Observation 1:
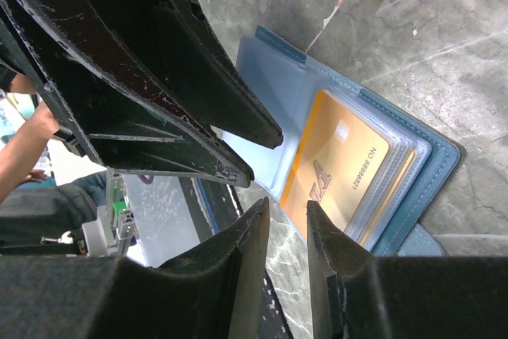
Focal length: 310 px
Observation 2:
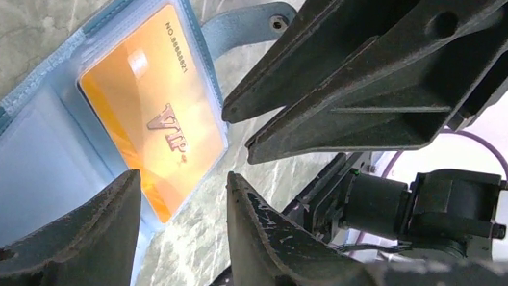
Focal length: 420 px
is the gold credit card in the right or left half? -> left
